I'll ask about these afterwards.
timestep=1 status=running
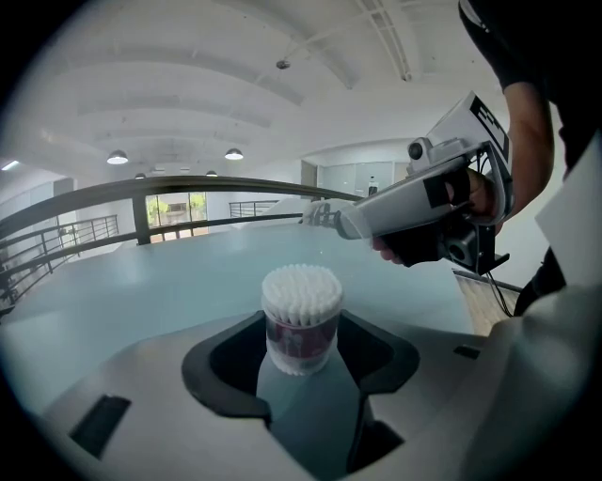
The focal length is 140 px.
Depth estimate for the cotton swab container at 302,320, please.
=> About 0.07 m.
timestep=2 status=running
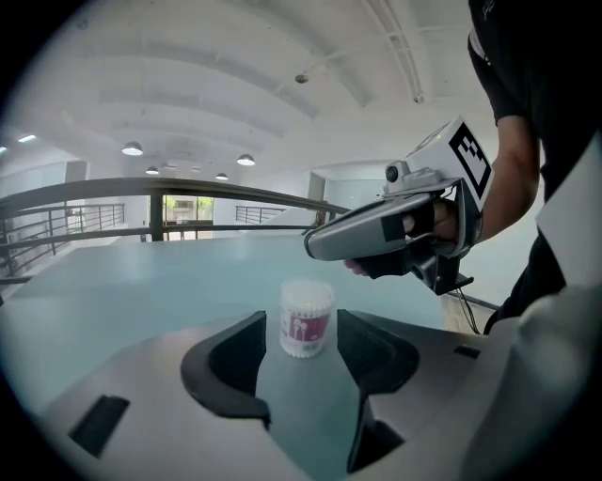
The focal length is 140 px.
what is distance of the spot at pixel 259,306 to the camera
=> About 0.23 m.
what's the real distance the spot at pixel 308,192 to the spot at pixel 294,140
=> About 1.72 m.
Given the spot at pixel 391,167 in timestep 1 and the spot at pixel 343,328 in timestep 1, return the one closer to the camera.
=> The spot at pixel 343,328 in timestep 1.
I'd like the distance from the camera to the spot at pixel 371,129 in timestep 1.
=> About 2.17 m.
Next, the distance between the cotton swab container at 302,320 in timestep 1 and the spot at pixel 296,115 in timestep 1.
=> About 4.64 m.
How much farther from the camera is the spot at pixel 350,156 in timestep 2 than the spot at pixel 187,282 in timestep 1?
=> 2.59 m.
